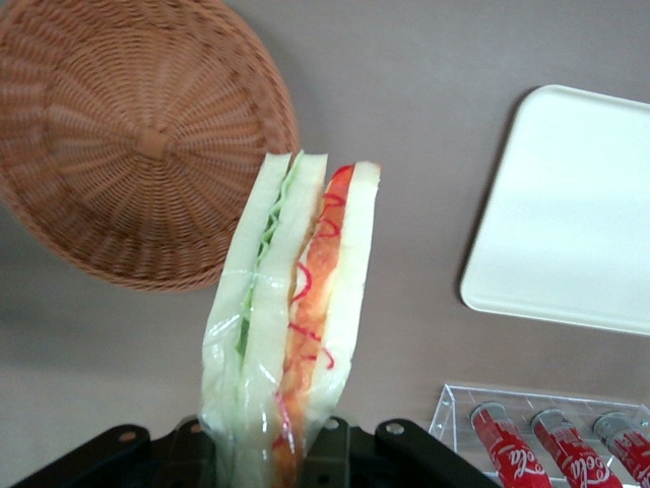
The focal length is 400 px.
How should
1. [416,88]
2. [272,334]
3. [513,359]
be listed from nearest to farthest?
[272,334] → [416,88] → [513,359]

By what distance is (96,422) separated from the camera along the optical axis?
0.55 metres

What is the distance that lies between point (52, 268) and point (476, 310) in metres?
0.52

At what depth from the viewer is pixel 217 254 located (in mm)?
420

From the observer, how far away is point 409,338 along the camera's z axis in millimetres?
518

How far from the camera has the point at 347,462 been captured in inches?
3.76

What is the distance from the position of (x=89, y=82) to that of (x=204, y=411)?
38.6 centimetres

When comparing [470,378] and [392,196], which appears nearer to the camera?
[392,196]

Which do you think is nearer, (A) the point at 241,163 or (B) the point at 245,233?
(B) the point at 245,233

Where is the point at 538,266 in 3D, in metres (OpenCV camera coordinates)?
(0.261, 0.022, 0.485)

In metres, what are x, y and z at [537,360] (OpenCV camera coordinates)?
(0.289, 0.153, 0.539)

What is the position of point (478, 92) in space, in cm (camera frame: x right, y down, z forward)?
(15.8, -16.4, 41.0)

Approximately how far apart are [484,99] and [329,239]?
35.1 centimetres

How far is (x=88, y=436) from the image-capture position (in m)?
0.56

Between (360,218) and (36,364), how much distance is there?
555 millimetres

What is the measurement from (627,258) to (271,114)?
18.18 inches

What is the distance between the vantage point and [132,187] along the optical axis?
16.37 inches

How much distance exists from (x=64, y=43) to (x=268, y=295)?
37.8 centimetres

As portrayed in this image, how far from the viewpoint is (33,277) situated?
1.526 ft

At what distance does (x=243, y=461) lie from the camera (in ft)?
0.36

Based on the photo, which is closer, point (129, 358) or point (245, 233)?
point (245, 233)

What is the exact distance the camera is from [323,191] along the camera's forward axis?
0.17 meters

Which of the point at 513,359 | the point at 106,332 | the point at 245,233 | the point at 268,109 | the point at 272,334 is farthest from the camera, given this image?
the point at 513,359
